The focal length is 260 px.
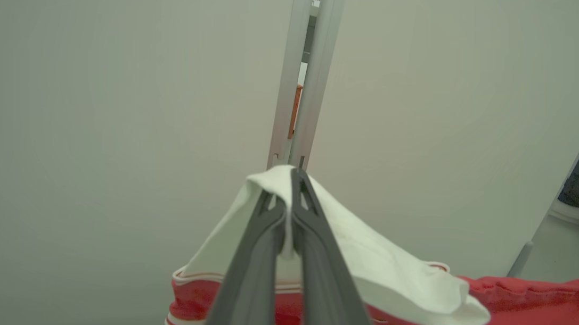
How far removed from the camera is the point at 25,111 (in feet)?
1.066

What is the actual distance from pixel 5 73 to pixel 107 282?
374 millimetres

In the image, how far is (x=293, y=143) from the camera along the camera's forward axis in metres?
0.472

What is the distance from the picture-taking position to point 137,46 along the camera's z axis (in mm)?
341

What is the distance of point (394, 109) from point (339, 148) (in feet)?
0.430

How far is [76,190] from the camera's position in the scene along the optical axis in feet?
1.252

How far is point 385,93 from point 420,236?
1.322 feet

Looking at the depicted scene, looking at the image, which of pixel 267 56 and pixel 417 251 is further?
pixel 417 251

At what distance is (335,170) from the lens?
51.6cm

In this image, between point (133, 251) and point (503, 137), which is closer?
point (133, 251)

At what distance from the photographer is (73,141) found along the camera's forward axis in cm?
35.7

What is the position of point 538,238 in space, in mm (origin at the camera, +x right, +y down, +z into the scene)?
(853, 260, 878)

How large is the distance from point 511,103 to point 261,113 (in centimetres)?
58.6

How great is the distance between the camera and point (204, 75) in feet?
1.251

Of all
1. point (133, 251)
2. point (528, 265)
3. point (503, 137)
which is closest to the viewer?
point (133, 251)

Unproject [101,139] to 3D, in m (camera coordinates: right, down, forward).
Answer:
(-0.280, -0.035, 0.368)

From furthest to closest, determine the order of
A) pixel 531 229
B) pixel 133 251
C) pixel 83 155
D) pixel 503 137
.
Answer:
pixel 531 229
pixel 503 137
pixel 133 251
pixel 83 155

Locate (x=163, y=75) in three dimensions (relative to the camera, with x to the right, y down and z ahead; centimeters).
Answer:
(-18.2, -12.6, 36.4)

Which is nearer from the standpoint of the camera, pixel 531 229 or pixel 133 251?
pixel 133 251

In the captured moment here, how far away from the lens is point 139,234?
1.443 feet

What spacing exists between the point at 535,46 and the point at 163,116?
77.2 cm

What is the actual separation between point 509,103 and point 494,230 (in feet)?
1.284

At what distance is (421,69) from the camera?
490 millimetres
